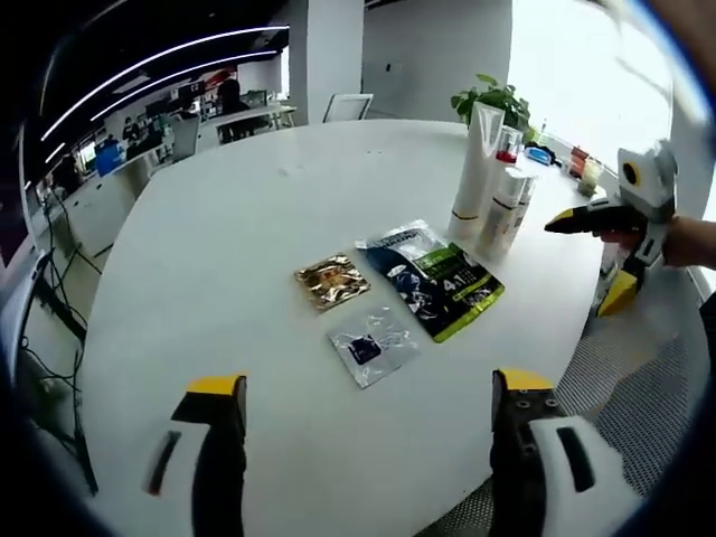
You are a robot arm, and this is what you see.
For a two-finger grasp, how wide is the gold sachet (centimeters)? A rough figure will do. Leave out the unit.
6
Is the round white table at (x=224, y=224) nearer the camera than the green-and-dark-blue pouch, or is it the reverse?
green-and-dark-blue pouch
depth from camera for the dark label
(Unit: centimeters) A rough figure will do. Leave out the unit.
20
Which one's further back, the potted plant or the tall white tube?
potted plant
